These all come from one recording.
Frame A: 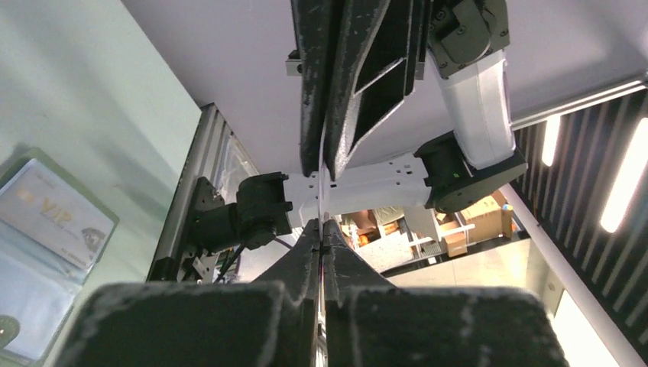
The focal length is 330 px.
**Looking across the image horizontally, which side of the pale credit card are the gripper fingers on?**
right

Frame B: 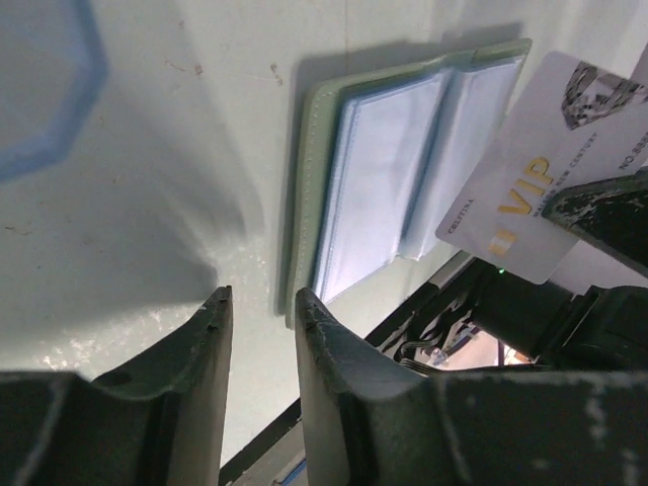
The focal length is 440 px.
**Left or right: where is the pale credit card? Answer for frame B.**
right

